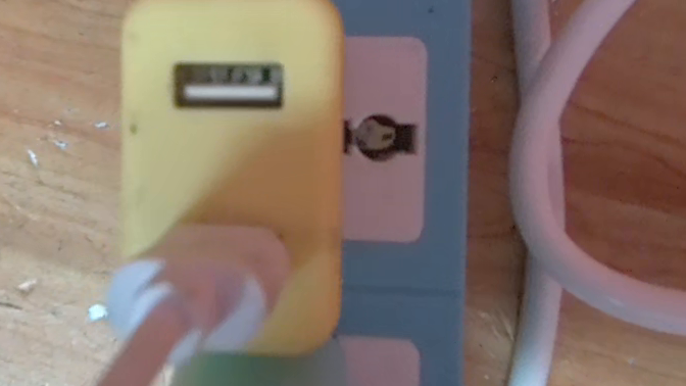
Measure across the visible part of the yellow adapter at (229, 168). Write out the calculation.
Actual size ≈ 2.8 cm
Edges: (121, 168), (342, 169)
Size in the image = √((342 − 121)² + (169 − 168)²) = 221 px
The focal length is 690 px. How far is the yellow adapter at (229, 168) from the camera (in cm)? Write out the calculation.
Distance from the camera = focal length × actual size ÷ size in the image = 690 × 2.8 ÷ 221 = 8.7 cm
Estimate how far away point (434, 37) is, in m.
0.122
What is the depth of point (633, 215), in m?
0.148
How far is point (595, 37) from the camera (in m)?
0.139
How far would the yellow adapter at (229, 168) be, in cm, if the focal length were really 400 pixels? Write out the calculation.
Distance from the camera = focal length × actual size ÷ size in the image = 400 × 2.8 ÷ 221 = 5.1 cm
